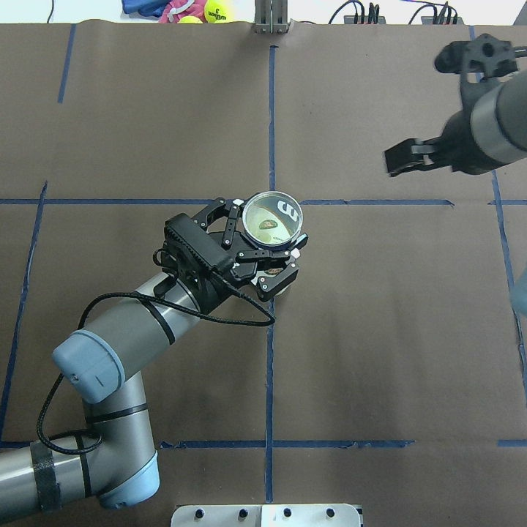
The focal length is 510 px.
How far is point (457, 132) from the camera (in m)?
0.55
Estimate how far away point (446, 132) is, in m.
0.56
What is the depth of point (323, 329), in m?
0.82
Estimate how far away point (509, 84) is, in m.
0.47
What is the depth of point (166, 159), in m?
0.93
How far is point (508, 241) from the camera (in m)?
0.87
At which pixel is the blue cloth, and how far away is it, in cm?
(156, 7), 117.5 cm
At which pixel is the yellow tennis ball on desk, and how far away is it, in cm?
(216, 11), 111.9 cm
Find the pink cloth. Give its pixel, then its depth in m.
(197, 9), 1.148 m
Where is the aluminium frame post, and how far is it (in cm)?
(271, 17), 99.4 cm
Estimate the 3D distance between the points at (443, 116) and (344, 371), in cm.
52.3
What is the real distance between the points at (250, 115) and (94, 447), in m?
0.64
